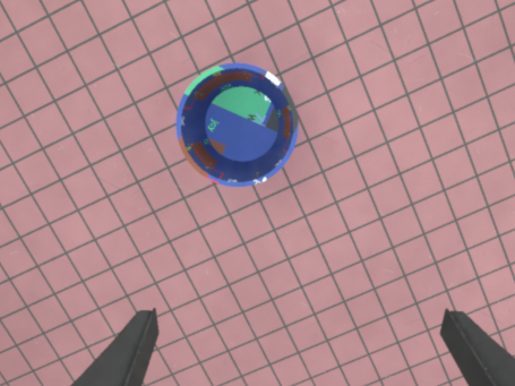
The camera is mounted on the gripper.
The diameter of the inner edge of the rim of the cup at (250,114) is 48 mm.
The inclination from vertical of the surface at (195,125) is 10°.
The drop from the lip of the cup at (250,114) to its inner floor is 35 mm.
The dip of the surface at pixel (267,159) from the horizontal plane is 79°.
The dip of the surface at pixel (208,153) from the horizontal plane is 79°.
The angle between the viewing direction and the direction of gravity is 11°.
